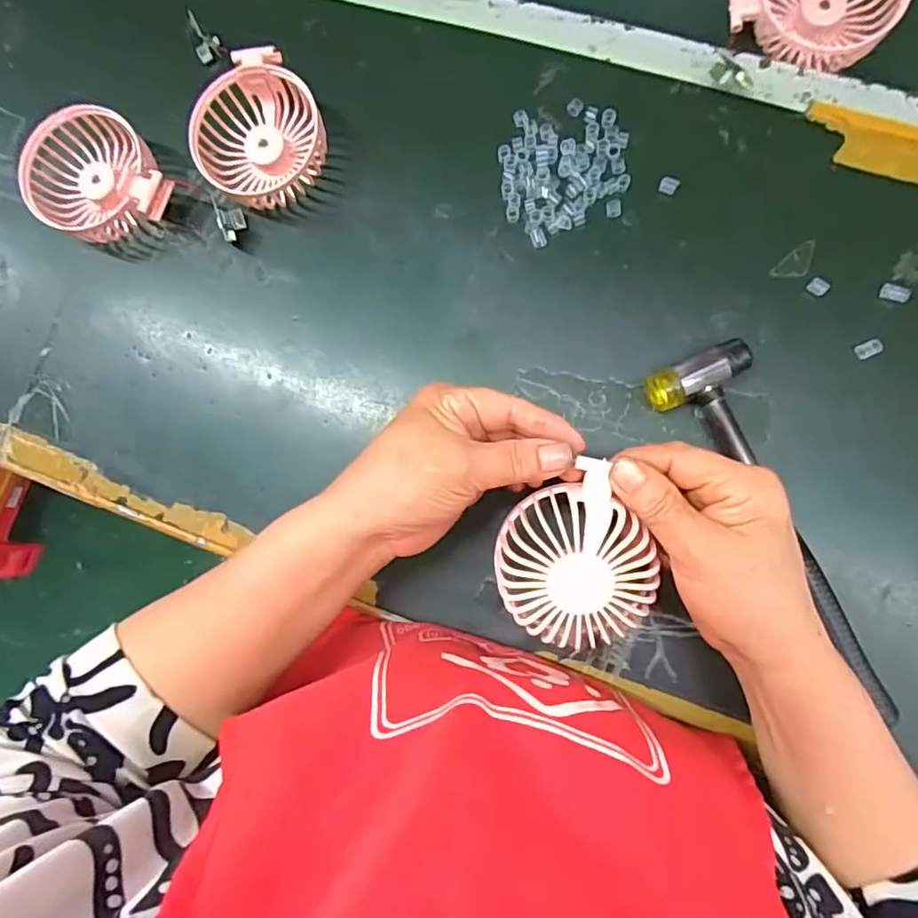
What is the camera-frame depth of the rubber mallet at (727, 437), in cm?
34.6
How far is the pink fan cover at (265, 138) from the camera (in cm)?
39.9
